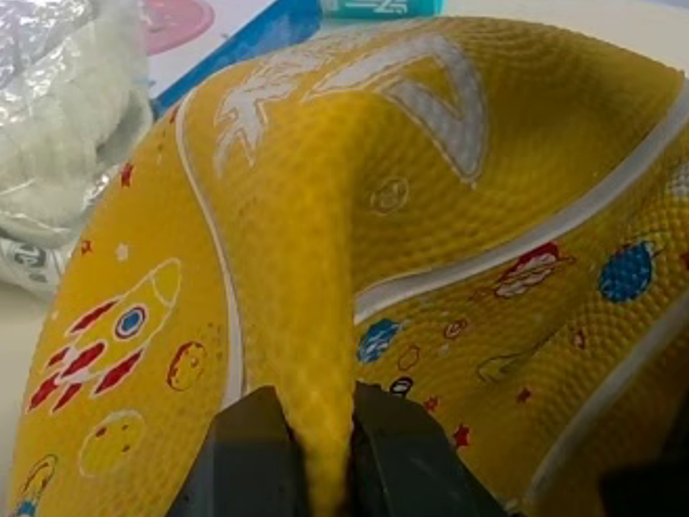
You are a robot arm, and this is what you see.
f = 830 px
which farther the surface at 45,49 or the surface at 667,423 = the surface at 45,49
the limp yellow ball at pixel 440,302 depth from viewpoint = 12.9cm
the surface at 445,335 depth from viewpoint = 13.3cm
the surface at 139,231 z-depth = 14.5cm
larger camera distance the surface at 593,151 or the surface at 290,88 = the surface at 593,151
